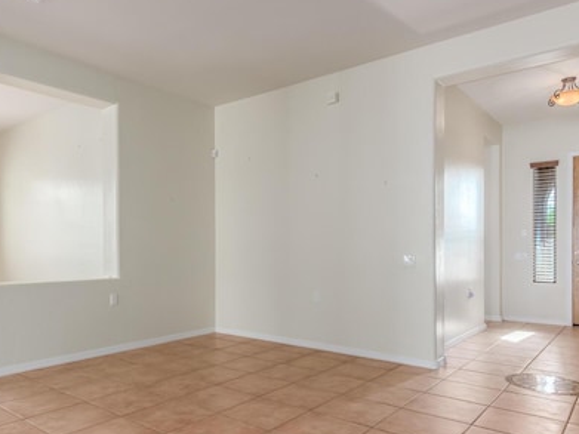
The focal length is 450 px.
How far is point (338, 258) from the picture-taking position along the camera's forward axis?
5030mm

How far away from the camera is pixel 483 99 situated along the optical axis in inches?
243

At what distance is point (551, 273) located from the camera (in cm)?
711

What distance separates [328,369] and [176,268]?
7.58 feet

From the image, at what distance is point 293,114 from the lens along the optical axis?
5452 millimetres

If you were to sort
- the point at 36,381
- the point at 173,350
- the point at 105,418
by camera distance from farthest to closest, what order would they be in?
the point at 173,350
the point at 36,381
the point at 105,418

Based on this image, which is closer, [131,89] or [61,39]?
[61,39]

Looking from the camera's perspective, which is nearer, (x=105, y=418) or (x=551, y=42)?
(x=105, y=418)

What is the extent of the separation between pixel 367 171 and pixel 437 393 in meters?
2.26

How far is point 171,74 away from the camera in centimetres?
494

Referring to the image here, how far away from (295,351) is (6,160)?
5.69 meters

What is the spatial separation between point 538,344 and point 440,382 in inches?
91.5

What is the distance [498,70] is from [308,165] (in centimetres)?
201

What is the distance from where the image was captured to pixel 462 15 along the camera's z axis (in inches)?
156

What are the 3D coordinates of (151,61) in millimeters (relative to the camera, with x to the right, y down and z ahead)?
(-1400, -1555, 4556)

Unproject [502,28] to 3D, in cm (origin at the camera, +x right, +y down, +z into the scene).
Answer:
(175, -156, 415)

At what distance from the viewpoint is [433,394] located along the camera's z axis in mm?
3622

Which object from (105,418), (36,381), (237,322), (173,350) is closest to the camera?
(105,418)

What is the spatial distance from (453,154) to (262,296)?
283cm

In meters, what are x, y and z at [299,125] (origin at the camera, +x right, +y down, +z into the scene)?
(0.09, -1.05, 5.40)

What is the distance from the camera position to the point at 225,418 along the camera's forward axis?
2.98 meters

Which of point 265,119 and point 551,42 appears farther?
point 265,119

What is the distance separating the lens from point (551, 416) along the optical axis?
128 inches
